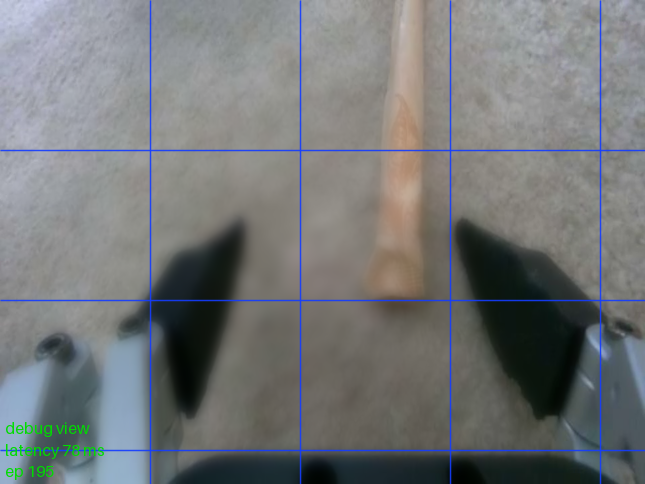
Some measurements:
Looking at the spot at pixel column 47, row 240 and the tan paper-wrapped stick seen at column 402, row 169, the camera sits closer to the tan paper-wrapped stick seen at column 402, row 169.
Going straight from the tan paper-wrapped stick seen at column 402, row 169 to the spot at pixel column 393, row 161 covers 0.6 centimeters.
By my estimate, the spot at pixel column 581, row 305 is 8.3 centimeters from the camera.
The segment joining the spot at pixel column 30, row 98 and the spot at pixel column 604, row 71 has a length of 37.1 centimeters.
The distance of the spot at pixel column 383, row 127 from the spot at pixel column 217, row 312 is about 9.5 centimeters.
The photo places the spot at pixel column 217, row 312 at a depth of 11.1 centimeters.
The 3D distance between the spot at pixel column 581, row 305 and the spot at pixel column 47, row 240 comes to 24.2 centimeters.
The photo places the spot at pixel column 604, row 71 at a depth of 13.6 centimeters.
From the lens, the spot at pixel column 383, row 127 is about 15.1 centimeters away.
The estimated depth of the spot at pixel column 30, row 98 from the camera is 25.7 centimeters.
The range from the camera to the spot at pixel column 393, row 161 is 12.8 centimeters.
